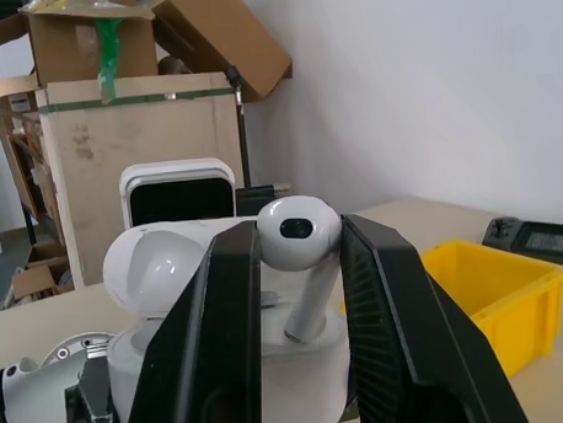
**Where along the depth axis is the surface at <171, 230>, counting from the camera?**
About 137 mm from the camera.

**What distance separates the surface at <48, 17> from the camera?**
Somewhere near 971 mm.

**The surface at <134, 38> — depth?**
Estimated at 1057 mm.

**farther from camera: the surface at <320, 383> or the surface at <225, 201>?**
The surface at <225, 201>, by depth.

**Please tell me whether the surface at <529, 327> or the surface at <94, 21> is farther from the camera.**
The surface at <94, 21>, it's more distant.

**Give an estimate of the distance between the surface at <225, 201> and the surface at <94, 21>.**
Around 951 mm.

